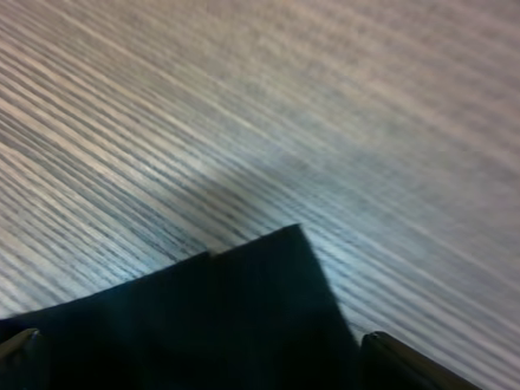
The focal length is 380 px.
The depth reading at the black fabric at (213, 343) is 13 centimetres.
